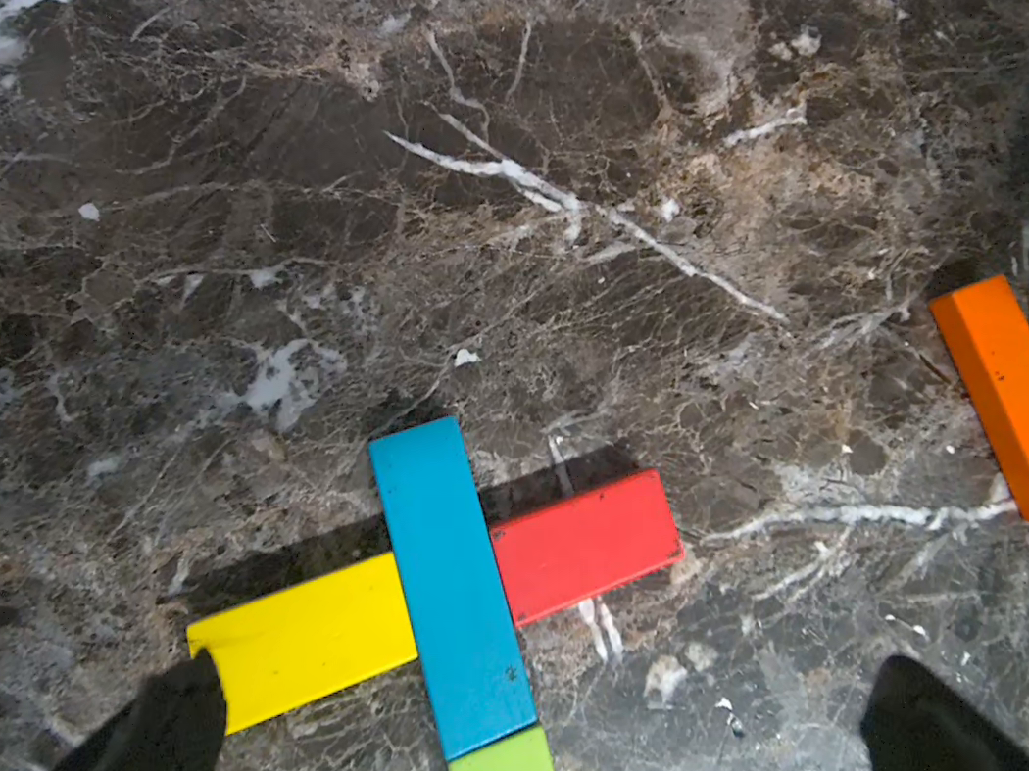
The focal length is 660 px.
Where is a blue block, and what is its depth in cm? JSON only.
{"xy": [453, 594], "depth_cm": 20.1}
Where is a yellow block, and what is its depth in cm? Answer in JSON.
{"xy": [303, 643], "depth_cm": 19.1}
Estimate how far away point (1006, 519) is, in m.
0.259
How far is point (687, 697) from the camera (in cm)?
22.1
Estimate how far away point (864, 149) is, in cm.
29.3
